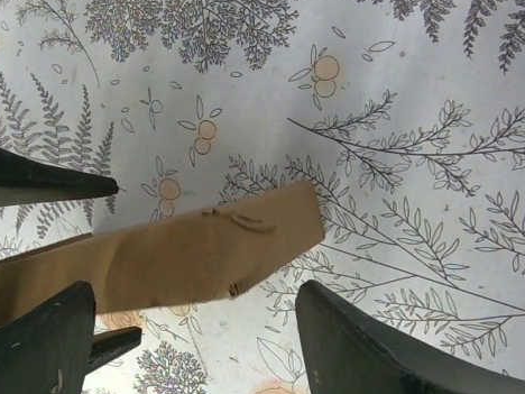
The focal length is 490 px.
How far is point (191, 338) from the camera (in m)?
0.255
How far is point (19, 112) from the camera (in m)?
0.296
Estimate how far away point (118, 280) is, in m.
0.151
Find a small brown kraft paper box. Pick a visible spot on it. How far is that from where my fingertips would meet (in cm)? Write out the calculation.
Where the fingertips would meet: at (194, 291), depth ~ 14.9 cm
Small brown kraft paper box: at (191, 258), depth ~ 13.7 cm
Forward = object depth - fingertip depth = 13.7 - 14.9 = -1.2 cm
Right of the fingertips ~ -0.1 cm
Down from the fingertips ~ -1.1 cm
Straight-line distance = sqrt(forward**2 + right**2 + down**2) = sqrt((-1.2)**2 + (-0.1)**2 + (-1.1)**2) = 1.6 cm
